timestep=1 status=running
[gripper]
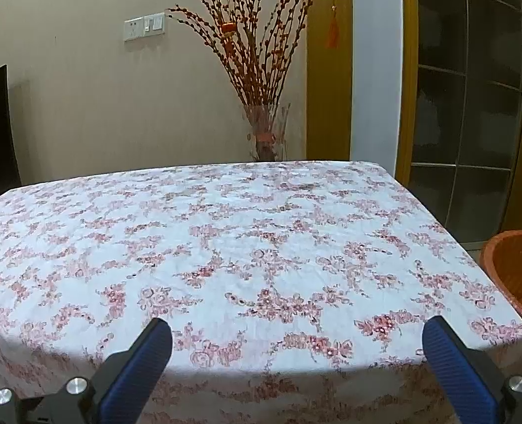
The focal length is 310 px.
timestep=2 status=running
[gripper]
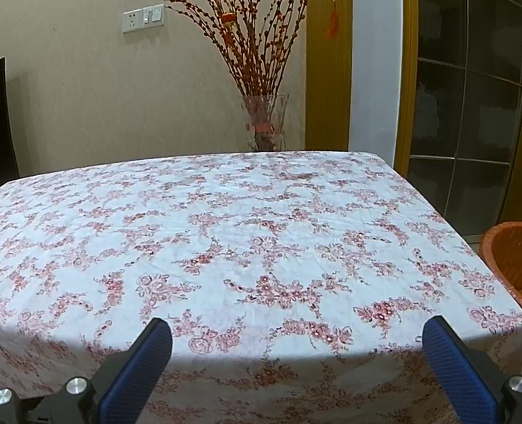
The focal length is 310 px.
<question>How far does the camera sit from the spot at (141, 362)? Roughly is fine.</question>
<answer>~84mm</answer>
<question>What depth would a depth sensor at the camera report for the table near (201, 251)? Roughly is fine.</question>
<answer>~350mm</answer>
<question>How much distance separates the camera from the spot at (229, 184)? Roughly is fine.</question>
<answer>~551mm</answer>
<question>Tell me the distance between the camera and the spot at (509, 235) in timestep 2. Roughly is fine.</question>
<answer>~381mm</answer>
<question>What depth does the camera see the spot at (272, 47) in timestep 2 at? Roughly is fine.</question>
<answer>~713mm</answer>
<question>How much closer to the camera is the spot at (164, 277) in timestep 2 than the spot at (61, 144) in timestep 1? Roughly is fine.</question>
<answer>805mm</answer>
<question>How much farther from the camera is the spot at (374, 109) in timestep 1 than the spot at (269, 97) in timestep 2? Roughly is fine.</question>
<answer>315mm</answer>
